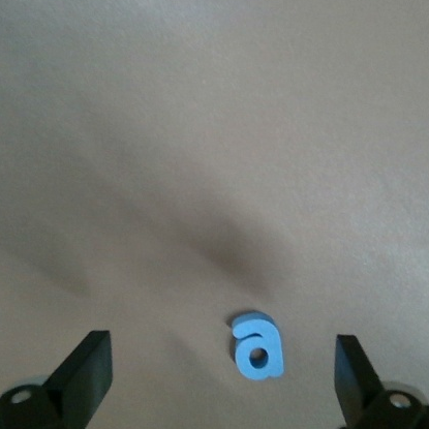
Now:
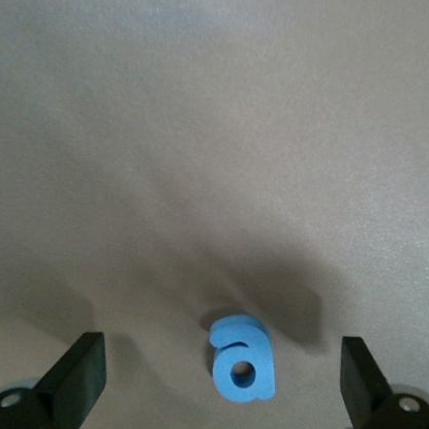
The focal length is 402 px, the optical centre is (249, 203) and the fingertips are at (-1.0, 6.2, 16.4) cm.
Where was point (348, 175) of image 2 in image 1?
[328, 194]
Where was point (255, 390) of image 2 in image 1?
[268, 370]
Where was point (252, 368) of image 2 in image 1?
[265, 354]
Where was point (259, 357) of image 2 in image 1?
[271, 344]
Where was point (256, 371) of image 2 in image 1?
[269, 356]
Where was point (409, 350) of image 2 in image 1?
[387, 335]
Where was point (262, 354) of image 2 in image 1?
[273, 342]
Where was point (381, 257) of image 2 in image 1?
[361, 264]
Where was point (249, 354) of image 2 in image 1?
[263, 342]
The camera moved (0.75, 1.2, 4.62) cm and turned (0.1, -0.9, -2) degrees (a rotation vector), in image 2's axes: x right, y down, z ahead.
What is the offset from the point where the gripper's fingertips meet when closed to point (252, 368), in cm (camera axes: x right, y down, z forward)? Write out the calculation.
Same point in image 1: (265, 354)
Lens distortion: small
Corrected for the turn = (265, 354) rotated by (-0.1, 0.9, 2) degrees = (266, 355)
Parallax in x = 266 - 252 = 14 px
Pixels from centre = 266 - 249 = 17 px
Depth = (focal length * move right - pixels from centre * move ahead) / parallax = (402 * 0.75 - 17 * 4.62) / 14 = (301.5 - 78.54) / 14 = 222.96 / 14 = 15.9 cm
Right of the camera = (x - centre x) * depth / focal length = (252 - 249) * 15.9 / 402 = 0.1 cm
Down from the camera = (y - centre y) * depth / focal length = (368 - 203) * 15.9 / 402 = 6.5 cm
From the fingertips = (right, down, depth) - fingertips = (0.1, 6.5, 15.9) - (-1.0, 6.2, 16.4) = (1.1, 0.3, -0.5) cm
If I closed now, would that point be between the fingertips? yes
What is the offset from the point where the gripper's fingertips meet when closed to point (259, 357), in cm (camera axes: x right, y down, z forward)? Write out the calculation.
Same point in image 1: (271, 344)
Lens distortion: small
Corrected for the turn = (271, 344) rotated by (-0.1, 0.9, 2) degrees = (272, 346)
Parallax in x = 272 - 259 = 13 px
Pixels from centre = 272 - 249 = 23 px
Depth = (focal length * move right - pixels from centre * move ahead) / parallax = (402 * 0.75 - 23 * 4.62) / 13 = (301.5 - 106.26) / 13 = 195.24 / 13 = 15.0 cm
Right of the camera = (x - centre x) * depth / focal length = (259 - 249) * 15.0 / 402 = 0.4 cm
Down from the camera = (y - centre y) * depth / focal length = (357 - 203) * 15.0 / 402 = 5.7 cm
From the fingertips = (right, down, depth) - fingertips = (0.4, 5.7, 15.0) - (-1.0, 6.2, 16.4) = (1.4, -0.5, -1.4) cm
If I closed now, would that point be between the fingertips? yes
